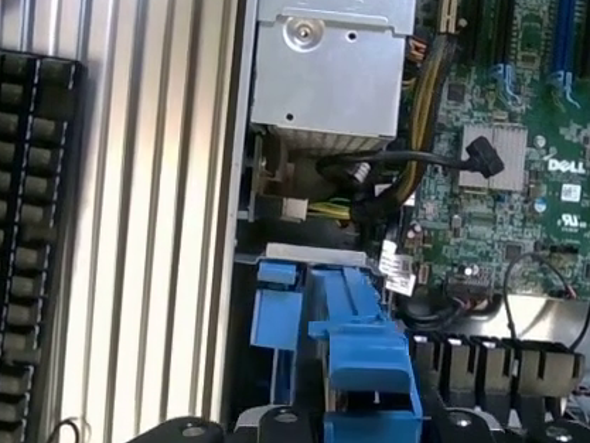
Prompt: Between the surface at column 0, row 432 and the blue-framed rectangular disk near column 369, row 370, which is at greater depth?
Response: surface at column 0, row 432

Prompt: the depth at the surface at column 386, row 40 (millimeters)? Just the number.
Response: 235

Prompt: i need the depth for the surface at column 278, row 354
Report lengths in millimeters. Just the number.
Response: 280

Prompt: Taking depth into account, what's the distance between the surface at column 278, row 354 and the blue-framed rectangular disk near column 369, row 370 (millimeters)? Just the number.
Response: 170

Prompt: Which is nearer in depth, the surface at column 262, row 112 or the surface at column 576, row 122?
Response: surface at column 262, row 112

